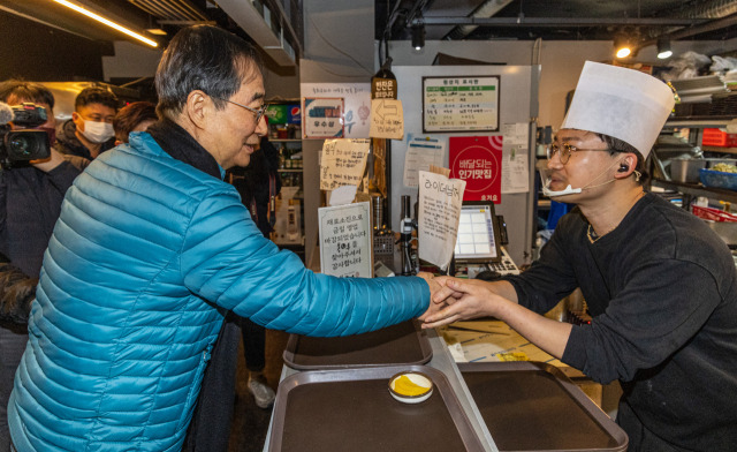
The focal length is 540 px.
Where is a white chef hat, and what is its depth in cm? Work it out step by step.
Pixel: (620, 105)
Opposite edges: (574, 93), (667, 115)
Apparent size = √((667 - 574)² + (115 - 93)²) = 96 px
Physical size ≈ 22.6 cm
Distance = focal length × physical size / apparent size = 540 × 22.6 / 96 = 127.1 cm
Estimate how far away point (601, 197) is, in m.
1.24
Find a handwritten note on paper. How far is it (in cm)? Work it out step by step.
Pixel: (439, 217)
Opposite edges: (437, 264), (440, 174)
Apparent size = √((440 - 437)² + (264 - 174)²) = 90 px
Physical size ≈ 24.5 cm
Distance = focal length × physical size / apparent size = 540 × 24.5 / 90 = 147.0 cm
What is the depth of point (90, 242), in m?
0.98
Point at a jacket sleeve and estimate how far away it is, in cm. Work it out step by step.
Pixel: (285, 280)
Opposite edges: (183, 246), (418, 315)
Apparent size = √((418 - 183)² + (315 - 246)²) = 245 px
Physical size ≈ 45.3 cm
Distance = focal length × physical size / apparent size = 540 × 45.3 / 245 = 99.8 cm
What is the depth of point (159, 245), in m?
0.96
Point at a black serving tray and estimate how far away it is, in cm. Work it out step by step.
Pixel: (361, 348)
Opposite edges: (283, 355), (428, 343)
Apparent size = √((428 - 283)² + (355 - 343)²) = 145 px
Physical size ≈ 34.4 cm
Distance = focal length × physical size / apparent size = 540 × 34.4 / 145 = 128.1 cm
